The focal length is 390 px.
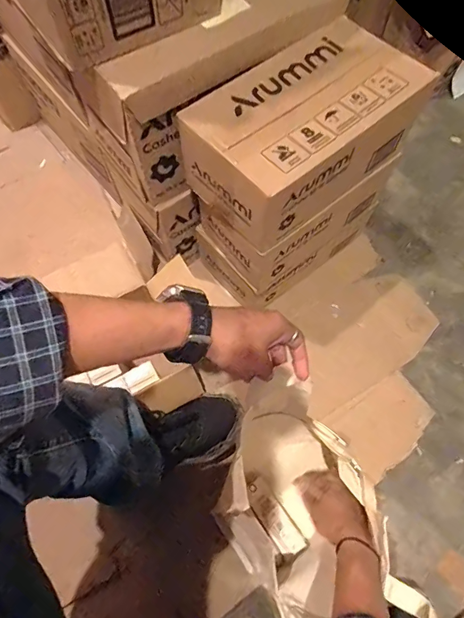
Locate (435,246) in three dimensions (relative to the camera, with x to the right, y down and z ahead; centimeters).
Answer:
(43.9, -13.5, 84.4)

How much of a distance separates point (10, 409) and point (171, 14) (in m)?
0.470

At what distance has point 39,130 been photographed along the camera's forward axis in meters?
0.934

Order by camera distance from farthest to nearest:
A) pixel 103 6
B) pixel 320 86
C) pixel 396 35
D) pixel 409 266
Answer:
1. pixel 396 35
2. pixel 409 266
3. pixel 320 86
4. pixel 103 6

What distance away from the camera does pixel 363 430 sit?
27.18 inches

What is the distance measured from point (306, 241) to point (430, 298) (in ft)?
1.108

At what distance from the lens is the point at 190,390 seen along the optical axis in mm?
644

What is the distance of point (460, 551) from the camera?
61.3 centimetres

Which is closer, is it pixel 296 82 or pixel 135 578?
pixel 296 82

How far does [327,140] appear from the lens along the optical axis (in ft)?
1.524

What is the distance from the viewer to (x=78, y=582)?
0.592 meters

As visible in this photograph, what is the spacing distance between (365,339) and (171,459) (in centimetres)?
42.5

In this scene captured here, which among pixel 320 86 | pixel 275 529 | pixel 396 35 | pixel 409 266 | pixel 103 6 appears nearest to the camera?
pixel 103 6

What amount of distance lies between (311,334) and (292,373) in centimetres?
36.3

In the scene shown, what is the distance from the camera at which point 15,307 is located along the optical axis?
0.238 m

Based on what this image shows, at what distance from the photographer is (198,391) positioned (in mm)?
655

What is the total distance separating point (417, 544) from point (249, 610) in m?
0.284

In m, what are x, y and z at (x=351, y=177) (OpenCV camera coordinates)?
(0.167, -0.184, 0.548)

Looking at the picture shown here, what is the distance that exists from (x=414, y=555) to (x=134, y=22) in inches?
33.09

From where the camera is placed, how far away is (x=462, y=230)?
858 mm

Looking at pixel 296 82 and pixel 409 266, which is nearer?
pixel 296 82

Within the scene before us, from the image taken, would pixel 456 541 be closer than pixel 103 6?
No

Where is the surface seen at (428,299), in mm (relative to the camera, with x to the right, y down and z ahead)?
(393, -19, 784)
